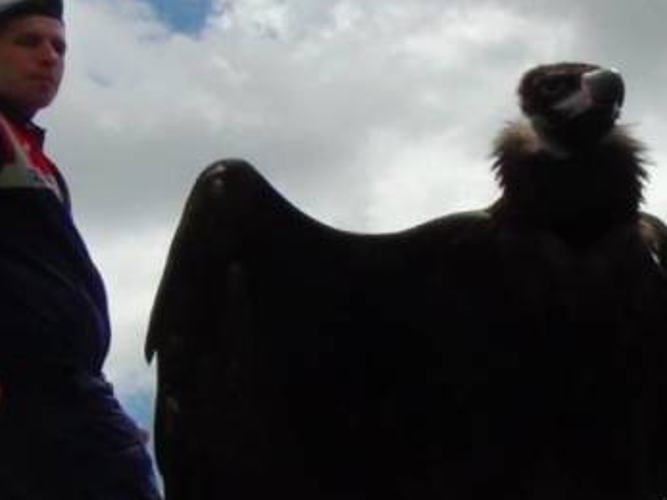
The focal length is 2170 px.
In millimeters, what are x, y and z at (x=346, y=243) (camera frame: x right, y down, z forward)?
(42, -21, 6710)

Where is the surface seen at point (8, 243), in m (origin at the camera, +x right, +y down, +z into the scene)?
(-0.74, -0.01, 5.03)

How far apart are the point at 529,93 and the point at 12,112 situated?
2.36 m

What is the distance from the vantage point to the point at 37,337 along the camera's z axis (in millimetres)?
4925

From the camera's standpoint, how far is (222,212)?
6353 millimetres

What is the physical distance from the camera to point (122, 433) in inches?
196

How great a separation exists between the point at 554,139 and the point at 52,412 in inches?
93.5

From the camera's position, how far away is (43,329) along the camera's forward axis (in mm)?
4936

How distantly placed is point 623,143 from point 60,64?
6.96 feet

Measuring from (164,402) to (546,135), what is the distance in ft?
4.76

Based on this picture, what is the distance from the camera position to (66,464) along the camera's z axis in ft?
16.0

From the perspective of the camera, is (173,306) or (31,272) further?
(173,306)

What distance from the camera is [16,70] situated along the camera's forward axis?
5.17 metres

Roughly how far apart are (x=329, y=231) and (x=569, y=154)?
77cm

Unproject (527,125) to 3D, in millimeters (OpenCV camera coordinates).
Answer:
(621, -397, 6936)

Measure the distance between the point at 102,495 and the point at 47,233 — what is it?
64 cm

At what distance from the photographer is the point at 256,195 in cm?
643

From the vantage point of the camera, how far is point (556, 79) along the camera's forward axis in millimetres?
6958

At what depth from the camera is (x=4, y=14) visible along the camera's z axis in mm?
5167

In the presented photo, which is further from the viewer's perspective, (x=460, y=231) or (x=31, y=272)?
(x=460, y=231)
